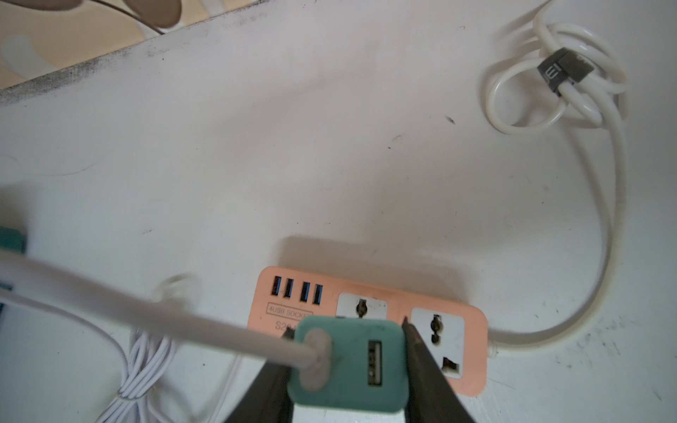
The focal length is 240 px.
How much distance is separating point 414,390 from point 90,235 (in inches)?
12.80

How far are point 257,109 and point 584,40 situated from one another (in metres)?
0.326

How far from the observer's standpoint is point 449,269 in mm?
188

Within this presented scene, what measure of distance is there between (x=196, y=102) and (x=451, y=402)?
33.0 centimetres

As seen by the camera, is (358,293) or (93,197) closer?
(358,293)

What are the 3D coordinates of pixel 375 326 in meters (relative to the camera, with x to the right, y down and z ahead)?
(0.011, 0.037, 0.080)

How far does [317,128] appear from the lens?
0.239m

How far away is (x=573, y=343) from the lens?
0.167m

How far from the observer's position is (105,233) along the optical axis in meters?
0.238

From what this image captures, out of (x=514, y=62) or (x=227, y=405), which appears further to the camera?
(x=514, y=62)

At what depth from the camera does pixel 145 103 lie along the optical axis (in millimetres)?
282

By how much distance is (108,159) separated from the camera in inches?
10.40

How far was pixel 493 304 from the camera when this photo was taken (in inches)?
7.02

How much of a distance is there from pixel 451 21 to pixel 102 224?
41.4 cm

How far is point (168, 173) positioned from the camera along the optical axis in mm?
248

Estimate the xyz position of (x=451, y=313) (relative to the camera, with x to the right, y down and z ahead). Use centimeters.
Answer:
(7.1, 6.5, 15.7)

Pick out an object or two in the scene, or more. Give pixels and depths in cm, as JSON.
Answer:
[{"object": "teal adapter", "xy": [351, 366], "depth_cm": 7.5}]
